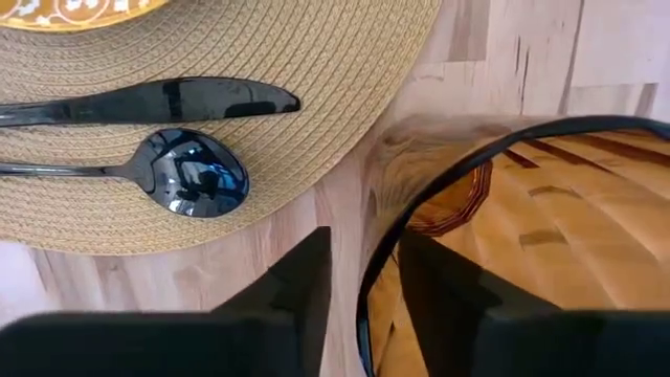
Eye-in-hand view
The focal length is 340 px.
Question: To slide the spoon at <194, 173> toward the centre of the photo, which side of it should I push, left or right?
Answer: left

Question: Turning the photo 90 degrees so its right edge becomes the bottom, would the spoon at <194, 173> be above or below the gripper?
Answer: above

